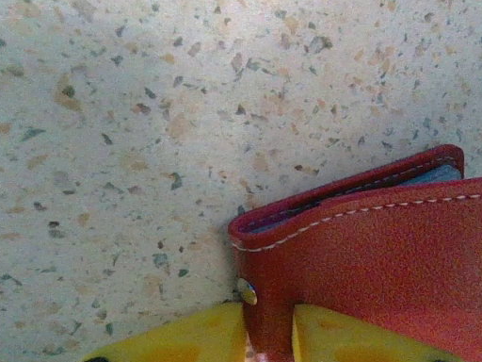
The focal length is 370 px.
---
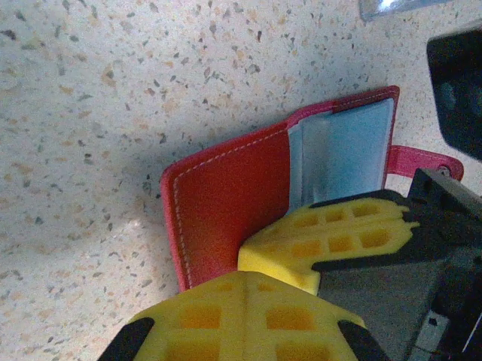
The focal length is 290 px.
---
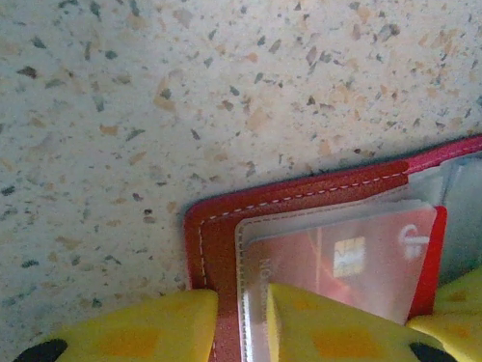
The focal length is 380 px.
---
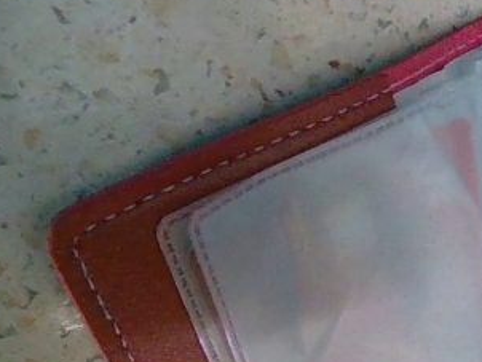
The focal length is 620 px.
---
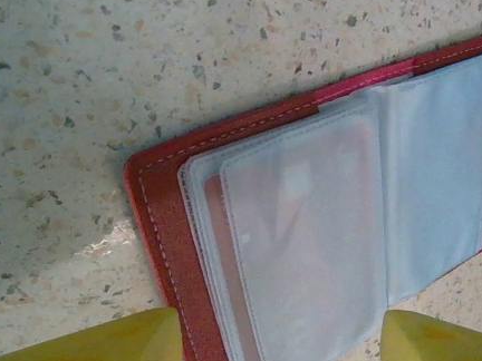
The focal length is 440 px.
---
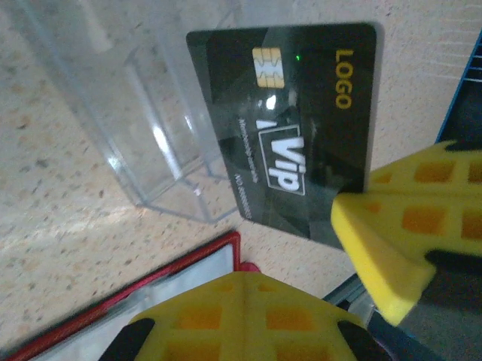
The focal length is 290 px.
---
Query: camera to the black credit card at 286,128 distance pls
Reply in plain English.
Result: It's about 0.09 metres away.
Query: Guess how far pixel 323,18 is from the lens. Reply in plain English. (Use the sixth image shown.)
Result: 0.20 metres, roughly.
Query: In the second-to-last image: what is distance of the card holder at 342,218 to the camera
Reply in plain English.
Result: The camera is 0.14 metres from the card holder at 342,218.
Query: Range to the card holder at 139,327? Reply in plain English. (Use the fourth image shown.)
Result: The card holder at 139,327 sits about 0.09 metres away.
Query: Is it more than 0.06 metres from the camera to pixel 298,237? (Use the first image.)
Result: Yes.
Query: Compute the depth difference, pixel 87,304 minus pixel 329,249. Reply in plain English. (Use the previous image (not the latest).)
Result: Depth difference is -0.02 metres.
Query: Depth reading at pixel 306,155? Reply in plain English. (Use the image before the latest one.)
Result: Close to 0.12 metres.
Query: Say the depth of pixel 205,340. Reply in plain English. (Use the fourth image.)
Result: Pixel 205,340 sits about 0.10 metres away.
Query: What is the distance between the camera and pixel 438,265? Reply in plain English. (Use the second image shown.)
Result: Roughly 0.08 metres from the viewpoint.
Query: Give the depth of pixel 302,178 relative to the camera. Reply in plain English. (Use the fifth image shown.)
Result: I'd say 0.12 metres.
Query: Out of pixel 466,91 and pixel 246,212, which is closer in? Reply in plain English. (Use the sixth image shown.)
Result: Pixel 246,212 is closer.
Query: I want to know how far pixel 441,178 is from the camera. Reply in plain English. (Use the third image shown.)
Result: Maybe 0.11 metres.
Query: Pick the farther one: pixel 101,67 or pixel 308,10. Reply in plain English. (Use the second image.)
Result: That's pixel 308,10.
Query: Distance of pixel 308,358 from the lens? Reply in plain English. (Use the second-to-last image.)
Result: It's roughly 0.15 metres from the lens.
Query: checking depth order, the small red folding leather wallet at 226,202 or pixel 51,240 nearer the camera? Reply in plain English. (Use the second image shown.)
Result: Closer: pixel 51,240
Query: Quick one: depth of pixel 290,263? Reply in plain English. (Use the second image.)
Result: I'd say 0.10 metres.
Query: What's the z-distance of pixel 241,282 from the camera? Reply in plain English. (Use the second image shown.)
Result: Pixel 241,282 sits about 0.08 metres away.
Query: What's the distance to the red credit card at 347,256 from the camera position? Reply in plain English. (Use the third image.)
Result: 0.10 metres, roughly.
